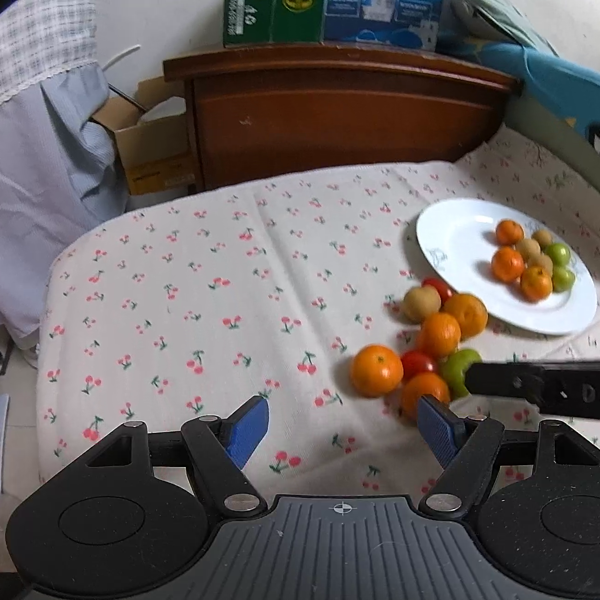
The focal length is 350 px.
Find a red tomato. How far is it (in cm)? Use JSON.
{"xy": [416, 363], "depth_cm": 21.5}
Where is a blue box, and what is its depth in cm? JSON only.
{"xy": [382, 26], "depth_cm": 46.1}
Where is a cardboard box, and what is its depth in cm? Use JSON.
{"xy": [154, 153], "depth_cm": 45.2}
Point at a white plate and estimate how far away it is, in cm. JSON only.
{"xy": [457, 240], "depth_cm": 33.0}
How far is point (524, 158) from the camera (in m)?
0.400
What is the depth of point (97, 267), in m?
0.267
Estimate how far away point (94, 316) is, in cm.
23.0
